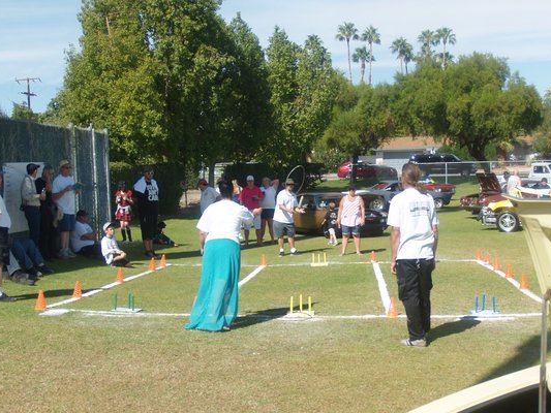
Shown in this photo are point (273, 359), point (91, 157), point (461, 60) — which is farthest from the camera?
point (461, 60)

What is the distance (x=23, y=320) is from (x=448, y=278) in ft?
23.8

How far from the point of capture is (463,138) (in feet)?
189

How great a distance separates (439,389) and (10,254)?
28.9 ft

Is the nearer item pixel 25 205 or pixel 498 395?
pixel 498 395

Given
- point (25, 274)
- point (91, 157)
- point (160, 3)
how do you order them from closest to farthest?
point (25, 274)
point (91, 157)
point (160, 3)

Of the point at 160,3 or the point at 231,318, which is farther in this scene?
the point at 160,3

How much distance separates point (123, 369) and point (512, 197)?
486 centimetres

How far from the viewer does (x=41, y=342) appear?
8.25m

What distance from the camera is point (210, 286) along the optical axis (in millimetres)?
9003

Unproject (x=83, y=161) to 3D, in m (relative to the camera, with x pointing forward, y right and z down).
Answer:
(18.92, -4.66, -1.09)

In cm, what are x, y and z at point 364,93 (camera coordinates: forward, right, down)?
(6843, 777, -990)

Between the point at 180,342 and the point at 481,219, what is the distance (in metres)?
19.9

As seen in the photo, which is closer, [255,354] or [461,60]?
[255,354]

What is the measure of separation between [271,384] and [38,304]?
4782 millimetres

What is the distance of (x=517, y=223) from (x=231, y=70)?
51.8ft

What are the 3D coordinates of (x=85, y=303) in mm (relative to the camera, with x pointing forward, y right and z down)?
(11004, -2681, 1362)

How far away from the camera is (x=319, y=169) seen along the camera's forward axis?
5149cm

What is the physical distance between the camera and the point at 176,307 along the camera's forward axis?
10803 millimetres

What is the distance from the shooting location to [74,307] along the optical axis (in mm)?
10598

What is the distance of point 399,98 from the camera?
62.0m

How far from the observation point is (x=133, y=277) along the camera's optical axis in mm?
14364

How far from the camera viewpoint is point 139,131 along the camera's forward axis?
102 feet
